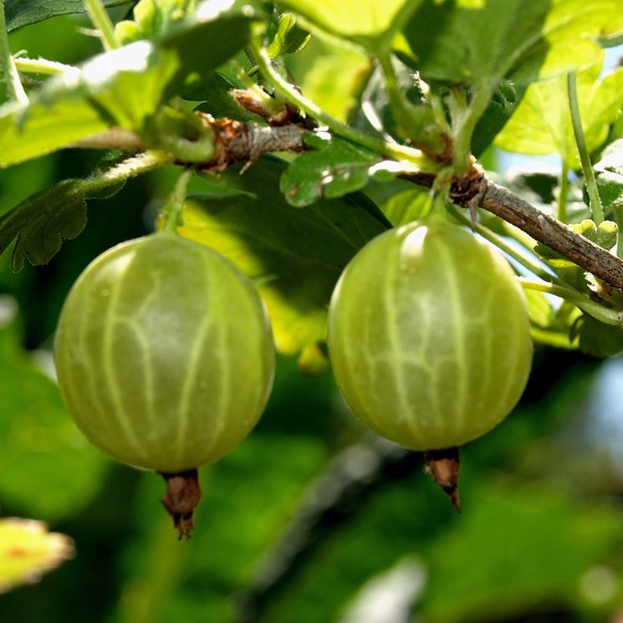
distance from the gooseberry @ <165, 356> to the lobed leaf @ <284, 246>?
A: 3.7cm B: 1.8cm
A
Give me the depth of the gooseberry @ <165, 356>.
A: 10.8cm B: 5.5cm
A
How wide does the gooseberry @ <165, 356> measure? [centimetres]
1.7cm
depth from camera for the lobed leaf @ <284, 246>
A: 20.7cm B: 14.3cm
B
